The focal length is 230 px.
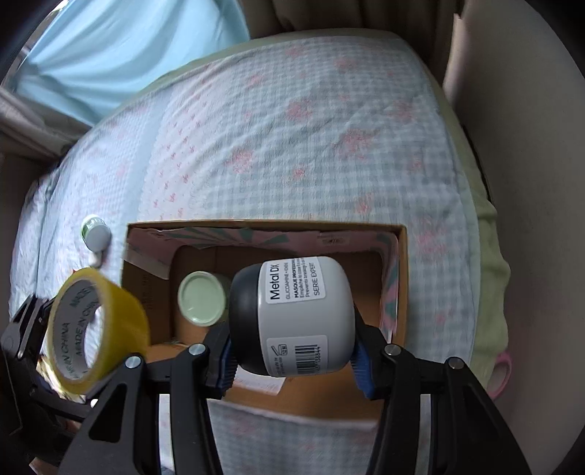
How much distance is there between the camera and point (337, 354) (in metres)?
0.07

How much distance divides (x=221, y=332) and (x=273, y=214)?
22.2 cm

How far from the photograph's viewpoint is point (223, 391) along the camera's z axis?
0.203 ft

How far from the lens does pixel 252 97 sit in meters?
0.34

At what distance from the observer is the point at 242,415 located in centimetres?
25.1

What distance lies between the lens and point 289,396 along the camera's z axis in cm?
17.5

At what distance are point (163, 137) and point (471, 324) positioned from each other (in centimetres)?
63.1

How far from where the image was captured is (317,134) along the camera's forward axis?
0.967 ft

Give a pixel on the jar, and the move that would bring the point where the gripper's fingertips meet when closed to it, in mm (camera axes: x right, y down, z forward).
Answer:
(293, 316), offset (-1, -14, -57)

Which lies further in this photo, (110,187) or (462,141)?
(110,187)

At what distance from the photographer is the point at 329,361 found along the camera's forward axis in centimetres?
7.6

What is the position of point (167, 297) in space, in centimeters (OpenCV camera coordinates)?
(-18.7, 7.2, 29.3)

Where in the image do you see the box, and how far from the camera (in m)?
[403, 278], 0.151 m

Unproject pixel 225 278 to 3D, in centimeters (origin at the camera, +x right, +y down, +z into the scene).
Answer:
(-8.7, 3.8, 27.9)

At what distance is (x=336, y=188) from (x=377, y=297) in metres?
0.14

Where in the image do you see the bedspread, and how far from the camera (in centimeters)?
(293, 147), 30.0 centimeters

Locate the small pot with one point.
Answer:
(95,234)

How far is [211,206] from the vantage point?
31.7 cm

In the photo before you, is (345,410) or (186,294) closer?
(345,410)

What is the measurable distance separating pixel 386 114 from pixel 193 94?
0.41m
